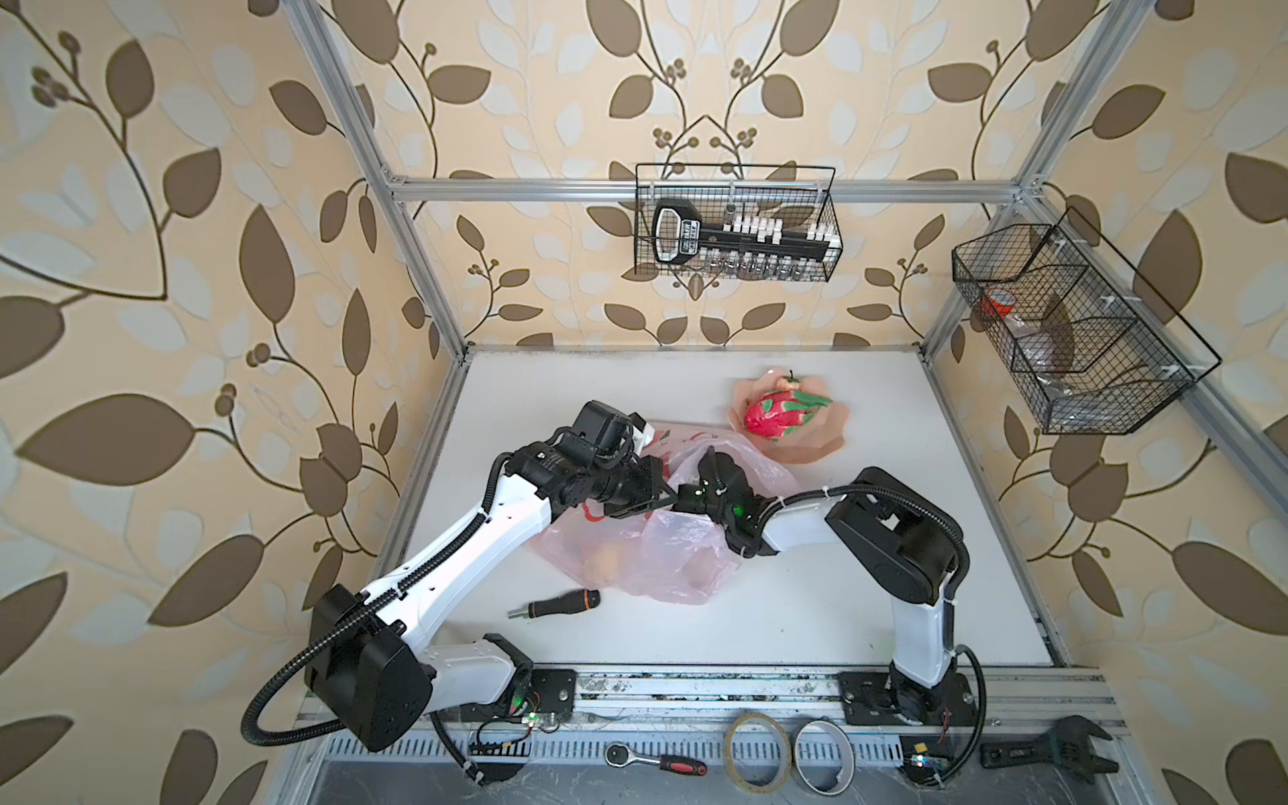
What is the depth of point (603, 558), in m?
0.815
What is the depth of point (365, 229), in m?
0.906
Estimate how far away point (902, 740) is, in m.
0.721
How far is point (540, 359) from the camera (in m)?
1.220
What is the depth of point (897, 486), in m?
0.558
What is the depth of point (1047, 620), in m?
0.871
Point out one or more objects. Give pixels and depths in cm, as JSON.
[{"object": "black orange screwdriver", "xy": [585, 600], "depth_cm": 81.9}, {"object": "clear tape roll", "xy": [784, 736], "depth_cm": 68.4}, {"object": "grey tape roll", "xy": [850, 755], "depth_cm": 71.0}, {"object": "red-capped plastic bottle", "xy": [1044, 327], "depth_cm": 84.0}, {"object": "black socket set holder", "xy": [681, 234], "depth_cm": 85.6}, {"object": "black adjustable wrench", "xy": [1064, 745], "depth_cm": 70.7}]
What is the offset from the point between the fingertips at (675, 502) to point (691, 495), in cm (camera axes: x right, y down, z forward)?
2.9, 0.0, 5.1
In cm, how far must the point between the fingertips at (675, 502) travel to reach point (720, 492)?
7.8
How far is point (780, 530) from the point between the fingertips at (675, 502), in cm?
16.4
